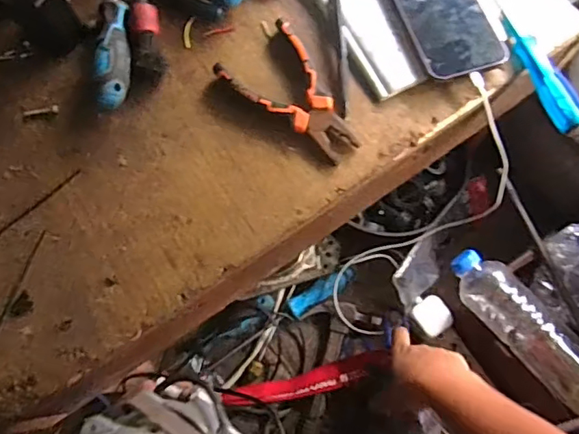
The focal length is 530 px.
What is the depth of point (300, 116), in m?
0.486
